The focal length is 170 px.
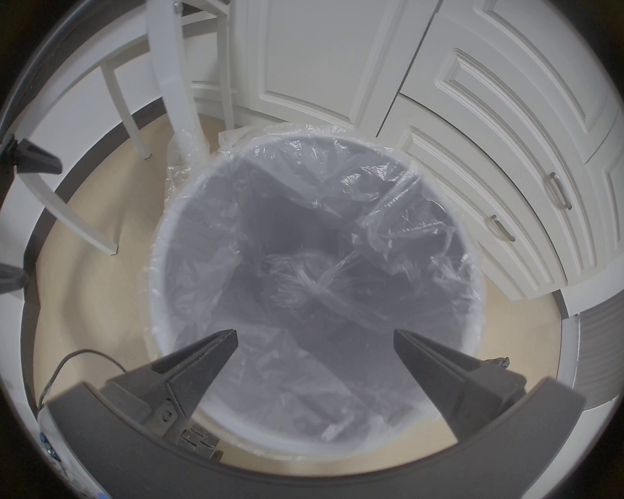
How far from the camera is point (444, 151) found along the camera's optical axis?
0.266 metres

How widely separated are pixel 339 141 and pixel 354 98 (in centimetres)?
28.7

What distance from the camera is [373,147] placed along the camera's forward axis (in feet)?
0.423

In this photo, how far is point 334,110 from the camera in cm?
32.6

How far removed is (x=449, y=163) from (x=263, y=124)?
1.774ft

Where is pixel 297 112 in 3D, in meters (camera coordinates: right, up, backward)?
(-0.039, 0.365, -0.370)

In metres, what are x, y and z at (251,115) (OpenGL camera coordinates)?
(-0.202, 0.444, -0.449)

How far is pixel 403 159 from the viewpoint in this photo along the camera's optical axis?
0.422 feet

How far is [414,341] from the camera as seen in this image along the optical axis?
0.224ft

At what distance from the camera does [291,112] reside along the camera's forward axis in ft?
1.236

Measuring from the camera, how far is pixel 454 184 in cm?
30.3

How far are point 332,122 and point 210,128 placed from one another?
0.475m

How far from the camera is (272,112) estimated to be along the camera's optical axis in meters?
0.400

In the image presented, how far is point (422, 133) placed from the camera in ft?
0.872

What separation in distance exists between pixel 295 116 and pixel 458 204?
481mm

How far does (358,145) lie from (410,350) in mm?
152

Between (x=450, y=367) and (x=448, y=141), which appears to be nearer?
(x=450, y=367)

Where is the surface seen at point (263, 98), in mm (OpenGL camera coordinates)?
(-141, 434, -372)
